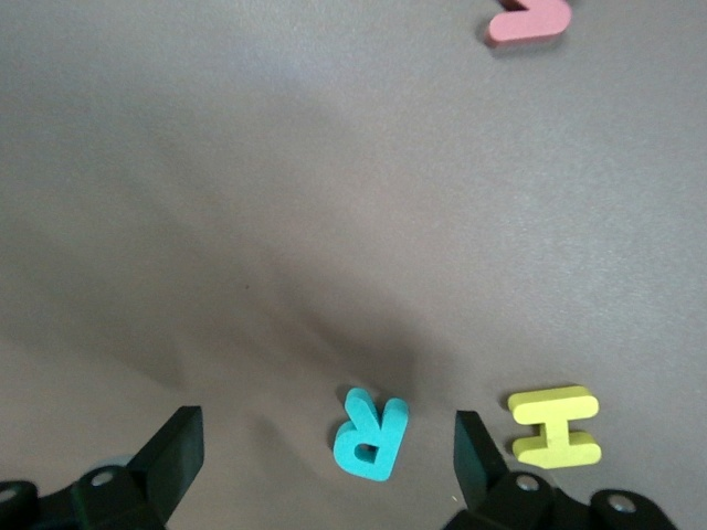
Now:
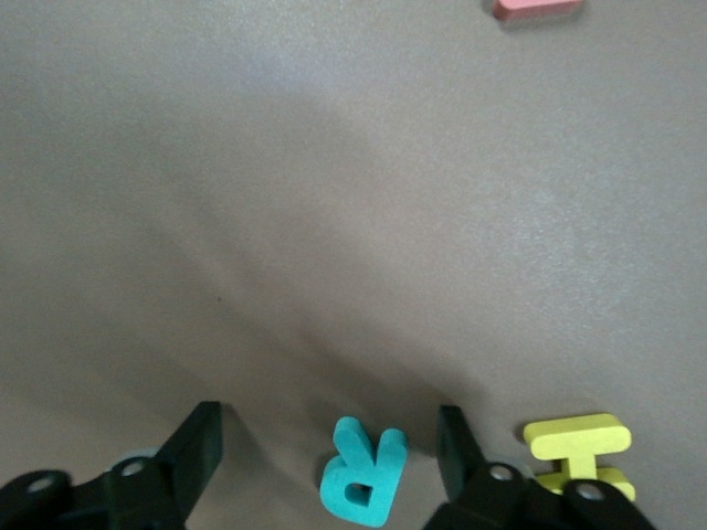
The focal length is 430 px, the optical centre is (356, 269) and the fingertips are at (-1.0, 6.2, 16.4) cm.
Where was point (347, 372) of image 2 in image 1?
[355, 349]
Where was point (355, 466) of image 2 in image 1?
[363, 429]
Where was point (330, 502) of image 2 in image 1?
[342, 460]
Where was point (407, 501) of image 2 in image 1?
[407, 460]
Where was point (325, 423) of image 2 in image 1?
[337, 392]
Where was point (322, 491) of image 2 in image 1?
[334, 450]
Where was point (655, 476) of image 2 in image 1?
[619, 439]
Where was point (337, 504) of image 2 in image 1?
[348, 461]
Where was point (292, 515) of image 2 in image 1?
[306, 469]
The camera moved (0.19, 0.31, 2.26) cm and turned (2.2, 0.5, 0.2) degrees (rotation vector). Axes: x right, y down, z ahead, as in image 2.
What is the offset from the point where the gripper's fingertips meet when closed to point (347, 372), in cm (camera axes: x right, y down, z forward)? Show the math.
Match in image 1: (355, 349)
Lens distortion: small
Without the rotation = (355, 349) rotated by (-2.2, -0.5, -0.2) degrees = (352, 366)
Shift in y = 366 - 372 = -6 px, too small to triangulate
Depth by eye ≈ 14.4 cm
Right of the camera = (x - centre x) × depth / focal length = (347 - 356) × 14.4 / 430 = -0.3 cm
Down from the camera = (y - centre y) × depth / focal length = (372 - 269) × 14.4 / 430 = 3.4 cm
Offset = (right, down, depth) - fingertips = (-0.3, 3.4, 14.4) - (-1.0, 6.2, 16.4) = (0.7, -2.8, -2.0) cm
Between the fingers? no
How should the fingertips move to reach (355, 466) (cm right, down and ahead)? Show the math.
Match in image 1: (363, 429)
Lens distortion: small
Without the rotation = (363, 429) rotated by (-2.2, -0.5, -0.2) degrees = (360, 448)
Shift in y = 448 - 466 = -18 px
Pixels from centre = 448 - 269 = 179 px
Depth = (focal length × move down - pixels from centre × move ahead) / shift = (430 × 0.31 - 179 × 2.26) / (-18) = (133.3 - 404.54) / (-18) = -271.24 / (-18) = 15.1 cm
Right of the camera = (x - centre x) × depth / focal length = (355 - 356) × 15.1 / 430 = 0.0 cm
Down from the camera = (y - centre y) × depth / focal length = (466 - 269) × 15.1 / 430 = 6.9 cm
Offset = (right, down, depth) - fingertips = (0.0, 6.9, 15.1) - (-1.0, 6.2, 16.4) = (1.0, 0.7, -1.3) cm
Between the fingers? yes
